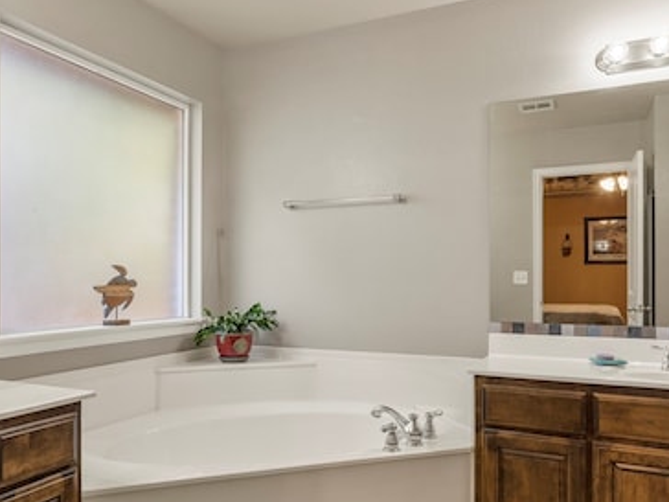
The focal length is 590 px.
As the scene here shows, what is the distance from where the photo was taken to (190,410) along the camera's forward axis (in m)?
2.92

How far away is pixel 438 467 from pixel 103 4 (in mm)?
2525

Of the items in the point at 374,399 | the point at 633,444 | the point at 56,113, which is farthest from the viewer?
the point at 374,399

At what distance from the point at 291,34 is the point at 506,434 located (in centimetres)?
238

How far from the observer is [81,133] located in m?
2.75

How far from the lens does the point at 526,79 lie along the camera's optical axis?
9.57 ft

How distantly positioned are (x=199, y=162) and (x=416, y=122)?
4.08 feet

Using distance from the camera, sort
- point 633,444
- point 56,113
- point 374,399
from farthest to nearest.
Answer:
point 374,399, point 56,113, point 633,444

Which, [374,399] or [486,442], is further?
[374,399]

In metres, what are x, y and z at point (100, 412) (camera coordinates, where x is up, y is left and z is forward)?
(-0.73, 1.05, 2.57)

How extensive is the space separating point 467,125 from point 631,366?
1353mm

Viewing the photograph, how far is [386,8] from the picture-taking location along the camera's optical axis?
3080mm

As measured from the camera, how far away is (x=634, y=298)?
8.85 feet

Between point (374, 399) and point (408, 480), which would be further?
point (374, 399)

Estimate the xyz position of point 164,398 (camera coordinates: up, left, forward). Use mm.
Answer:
(-749, 867, 2930)

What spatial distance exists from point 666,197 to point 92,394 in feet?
8.09

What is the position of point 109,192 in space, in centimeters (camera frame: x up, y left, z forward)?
(29, 112, 291)

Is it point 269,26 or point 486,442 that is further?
point 269,26

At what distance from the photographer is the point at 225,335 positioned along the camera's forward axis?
321 centimetres

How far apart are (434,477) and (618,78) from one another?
1937 mm

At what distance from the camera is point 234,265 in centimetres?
352

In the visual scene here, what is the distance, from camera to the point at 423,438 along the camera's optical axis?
254 cm

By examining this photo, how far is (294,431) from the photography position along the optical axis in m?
2.95
